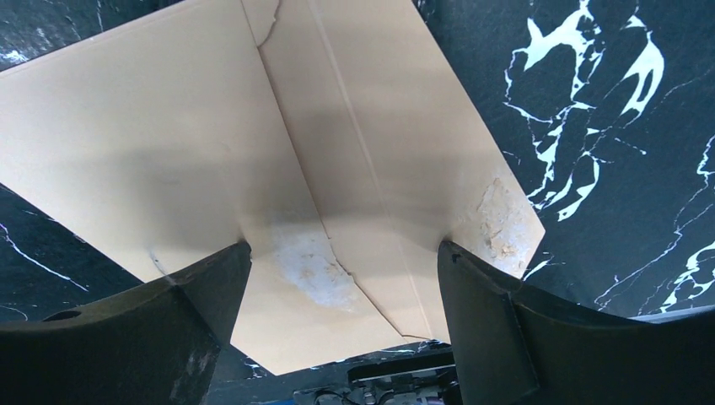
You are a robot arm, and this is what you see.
Query: Which one's nearer, the spot at pixel (215, 109) or the spot at pixel (62, 255)?
Result: The spot at pixel (215, 109)
Query: Range to the spot at pixel (479, 121) (cm)?
Result: Approximately 11.8 cm
Query: the spot at pixel (578, 224) further than 10 cm from cam
Answer yes or no.
Result: Yes
Query: How far back from the lens is the spot at pixel (585, 83) (cm)?
Result: Approximately 11.3 cm
